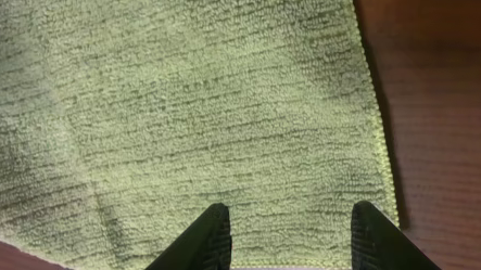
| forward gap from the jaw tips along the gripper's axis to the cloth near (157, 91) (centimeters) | 7.7 |
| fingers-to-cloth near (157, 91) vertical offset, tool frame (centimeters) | 0.7 up |
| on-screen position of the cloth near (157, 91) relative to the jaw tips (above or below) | above |
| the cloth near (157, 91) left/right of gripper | left |
